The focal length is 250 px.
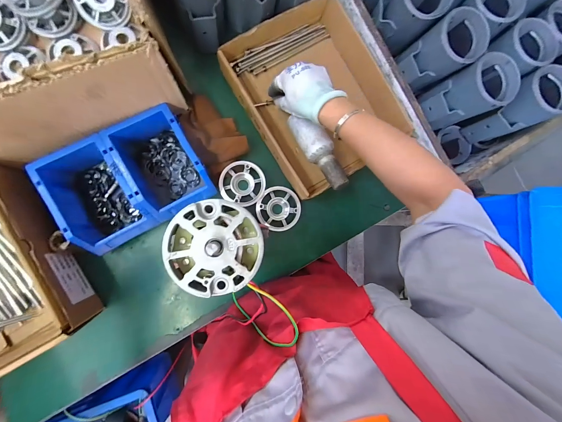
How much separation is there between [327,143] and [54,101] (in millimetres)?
362

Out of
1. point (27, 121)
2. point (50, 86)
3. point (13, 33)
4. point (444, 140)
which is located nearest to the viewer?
point (50, 86)

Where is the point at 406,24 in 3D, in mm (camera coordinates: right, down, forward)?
(213, -318, 420)

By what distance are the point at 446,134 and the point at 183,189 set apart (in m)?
0.557

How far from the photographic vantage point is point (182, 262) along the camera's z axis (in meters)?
0.214

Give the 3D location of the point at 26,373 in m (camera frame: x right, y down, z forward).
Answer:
(-0.401, 0.256, 0.386)

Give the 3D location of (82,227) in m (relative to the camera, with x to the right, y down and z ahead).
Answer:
(-0.304, 0.025, 0.374)

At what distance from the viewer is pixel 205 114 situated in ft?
1.418

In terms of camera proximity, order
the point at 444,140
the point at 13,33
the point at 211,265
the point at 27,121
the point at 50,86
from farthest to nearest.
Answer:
1. the point at 444,140
2. the point at 13,33
3. the point at 27,121
4. the point at 50,86
5. the point at 211,265

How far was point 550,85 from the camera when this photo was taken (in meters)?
0.416

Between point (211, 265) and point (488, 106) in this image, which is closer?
point (211, 265)

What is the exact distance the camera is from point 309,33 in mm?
479

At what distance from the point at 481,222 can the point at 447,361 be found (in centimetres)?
16.3

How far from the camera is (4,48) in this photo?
385 mm

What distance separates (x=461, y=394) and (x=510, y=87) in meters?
0.457

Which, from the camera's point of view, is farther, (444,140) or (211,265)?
(444,140)

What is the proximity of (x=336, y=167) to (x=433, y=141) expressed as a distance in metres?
0.193

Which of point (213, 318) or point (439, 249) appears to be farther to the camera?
point (213, 318)

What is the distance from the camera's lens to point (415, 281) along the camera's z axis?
274 millimetres

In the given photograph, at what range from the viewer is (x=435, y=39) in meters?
0.387

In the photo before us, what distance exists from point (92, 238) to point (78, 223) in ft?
0.098

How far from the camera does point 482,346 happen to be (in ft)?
0.603

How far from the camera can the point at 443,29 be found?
0.372 m
